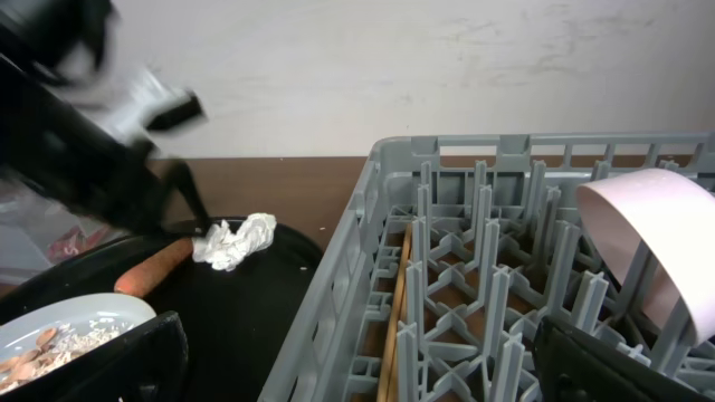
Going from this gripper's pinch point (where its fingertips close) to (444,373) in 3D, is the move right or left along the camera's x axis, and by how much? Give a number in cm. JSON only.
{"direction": "right", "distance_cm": 6.1}

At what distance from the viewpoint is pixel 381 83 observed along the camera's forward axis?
578 millimetres

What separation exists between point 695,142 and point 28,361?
2.107 feet

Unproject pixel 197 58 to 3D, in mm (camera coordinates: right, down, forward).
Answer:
(-271, -244, 622)

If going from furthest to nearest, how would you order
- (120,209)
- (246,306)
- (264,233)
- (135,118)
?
(264,233)
(246,306)
(135,118)
(120,209)

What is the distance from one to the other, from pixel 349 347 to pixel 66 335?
0.869 ft

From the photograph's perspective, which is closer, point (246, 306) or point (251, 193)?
point (246, 306)

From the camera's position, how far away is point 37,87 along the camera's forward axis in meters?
0.231

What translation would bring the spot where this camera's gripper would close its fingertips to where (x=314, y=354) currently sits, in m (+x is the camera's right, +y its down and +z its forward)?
(-0.022, 0.052, 0.107)

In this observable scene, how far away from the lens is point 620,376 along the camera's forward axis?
65 millimetres

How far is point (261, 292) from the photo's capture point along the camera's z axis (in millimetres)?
361

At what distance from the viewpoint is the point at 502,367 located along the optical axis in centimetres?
18.4

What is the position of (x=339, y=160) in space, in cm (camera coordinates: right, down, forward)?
(-2.7, -7.0, 64.4)

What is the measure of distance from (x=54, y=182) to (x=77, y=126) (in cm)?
4.1

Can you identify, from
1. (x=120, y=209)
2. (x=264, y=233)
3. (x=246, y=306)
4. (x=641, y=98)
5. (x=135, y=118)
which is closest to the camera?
(x=120, y=209)

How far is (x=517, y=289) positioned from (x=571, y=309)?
4.2 centimetres

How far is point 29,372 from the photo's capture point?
0.294 metres

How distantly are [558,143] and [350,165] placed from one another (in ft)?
1.070

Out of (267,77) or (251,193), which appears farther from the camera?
(267,77)

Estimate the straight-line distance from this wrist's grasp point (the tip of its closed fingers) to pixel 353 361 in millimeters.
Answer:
185

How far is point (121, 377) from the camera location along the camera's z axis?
0.070 m

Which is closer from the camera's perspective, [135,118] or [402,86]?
[135,118]

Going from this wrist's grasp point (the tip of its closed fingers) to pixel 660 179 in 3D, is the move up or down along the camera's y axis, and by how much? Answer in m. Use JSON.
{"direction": "up", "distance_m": 0.047}

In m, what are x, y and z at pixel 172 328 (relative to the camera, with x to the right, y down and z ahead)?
(-0.045, 0.032, 0.089)

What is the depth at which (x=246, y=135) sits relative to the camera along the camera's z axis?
2.228ft

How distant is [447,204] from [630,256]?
188mm

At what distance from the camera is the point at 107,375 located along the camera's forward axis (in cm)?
6.6
